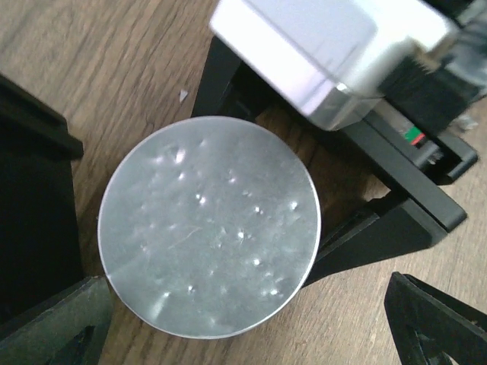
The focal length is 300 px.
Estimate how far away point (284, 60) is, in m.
0.064
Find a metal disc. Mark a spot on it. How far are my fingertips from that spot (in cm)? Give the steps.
Where the fingertips would meet: pixel (248, 293), depth ≈ 9.5 cm
Metal disc: pixel (210, 222), depth ≈ 11.0 cm
Ahead = object depth - fingertip depth = 11.0 - 9.5 = 1.5 cm
Right of the fingertips ≈ -1.4 cm
Down from the fingertips ≈ -2.1 cm
Total distance = sqrt(ahead^2 + right^2 + down^2) = sqrt(1.5^2 + (-1.4)^2 + (-2.1)^2) = 2.9 cm
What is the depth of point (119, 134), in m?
0.190
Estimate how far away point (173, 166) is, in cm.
11.5
